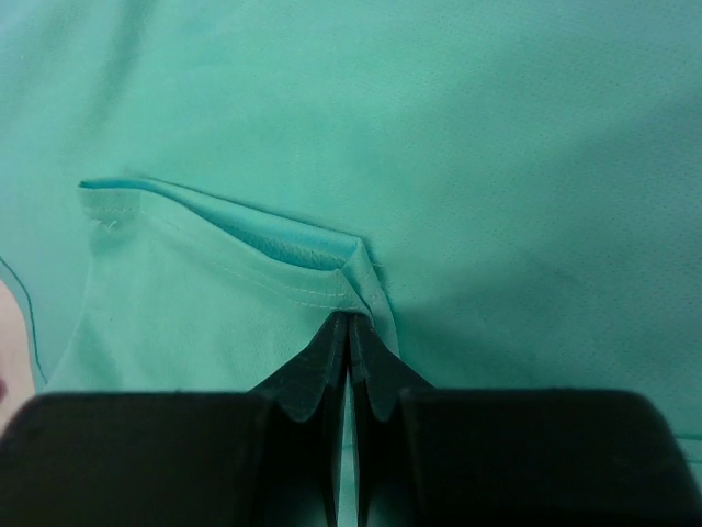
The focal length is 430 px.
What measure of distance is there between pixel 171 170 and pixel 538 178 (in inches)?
5.60

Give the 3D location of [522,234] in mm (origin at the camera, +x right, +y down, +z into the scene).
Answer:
(50, -8, 123)

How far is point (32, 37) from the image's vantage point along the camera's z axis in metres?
0.210

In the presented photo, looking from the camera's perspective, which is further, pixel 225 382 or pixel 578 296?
pixel 225 382

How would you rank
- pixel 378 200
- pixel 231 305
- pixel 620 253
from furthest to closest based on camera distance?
pixel 231 305
pixel 378 200
pixel 620 253

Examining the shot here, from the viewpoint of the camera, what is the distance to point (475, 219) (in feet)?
0.423

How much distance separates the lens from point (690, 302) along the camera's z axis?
0.346ft

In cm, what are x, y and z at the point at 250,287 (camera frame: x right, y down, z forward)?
(-3.8, 1.0, 16.7)

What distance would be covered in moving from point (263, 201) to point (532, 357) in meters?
0.107

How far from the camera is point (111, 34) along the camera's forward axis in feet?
0.628

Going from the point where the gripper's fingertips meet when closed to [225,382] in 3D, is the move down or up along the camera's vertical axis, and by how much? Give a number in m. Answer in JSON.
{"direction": "down", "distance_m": 0.030}

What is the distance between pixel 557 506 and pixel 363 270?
11.9 centimetres

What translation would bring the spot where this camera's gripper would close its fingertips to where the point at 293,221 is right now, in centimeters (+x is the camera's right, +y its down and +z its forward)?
(-1.7, -3.4, 0.9)

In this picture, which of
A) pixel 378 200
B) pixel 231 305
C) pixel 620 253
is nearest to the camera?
pixel 620 253

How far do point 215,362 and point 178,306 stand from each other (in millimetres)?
30

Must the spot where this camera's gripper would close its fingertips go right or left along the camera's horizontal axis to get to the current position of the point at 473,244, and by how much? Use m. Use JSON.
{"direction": "right", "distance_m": 0.040}

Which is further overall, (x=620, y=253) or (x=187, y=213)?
(x=187, y=213)

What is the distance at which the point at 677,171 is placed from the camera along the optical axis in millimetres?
108

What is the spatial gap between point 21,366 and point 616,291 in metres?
0.288

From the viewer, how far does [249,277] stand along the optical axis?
0.167 meters

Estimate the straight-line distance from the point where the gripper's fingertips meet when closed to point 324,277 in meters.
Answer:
0.015

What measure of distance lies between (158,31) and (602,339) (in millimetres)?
201

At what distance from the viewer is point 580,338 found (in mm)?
118

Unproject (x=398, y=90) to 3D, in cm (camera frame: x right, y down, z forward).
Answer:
(1.6, -5.5, 13.9)

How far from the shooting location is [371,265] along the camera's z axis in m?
0.146

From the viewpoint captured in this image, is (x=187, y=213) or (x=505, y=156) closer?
(x=505, y=156)

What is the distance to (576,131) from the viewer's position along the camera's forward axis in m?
0.118
